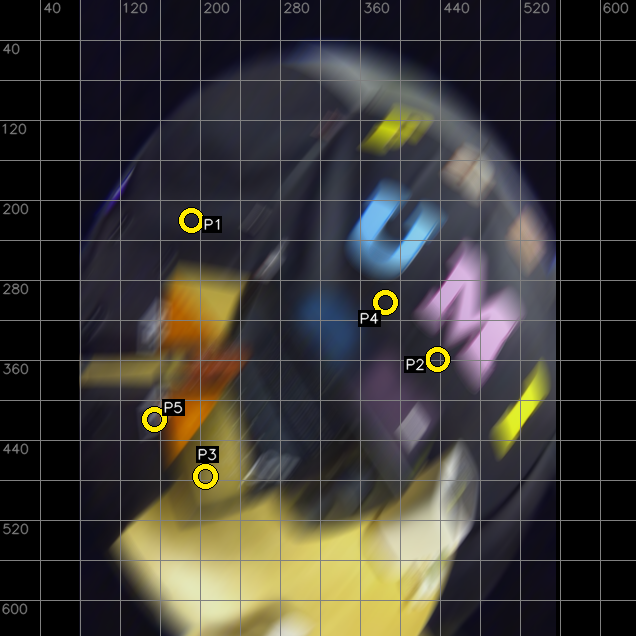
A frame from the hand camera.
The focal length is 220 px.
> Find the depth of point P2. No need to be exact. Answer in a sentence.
It's roughly 57cm from the lens.
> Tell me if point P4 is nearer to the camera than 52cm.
No.
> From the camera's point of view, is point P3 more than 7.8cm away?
Yes.
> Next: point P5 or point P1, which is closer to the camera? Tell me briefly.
point P5
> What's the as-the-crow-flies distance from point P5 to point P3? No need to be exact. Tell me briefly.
About 23cm.
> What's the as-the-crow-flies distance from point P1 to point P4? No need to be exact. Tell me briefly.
Close to 102cm.
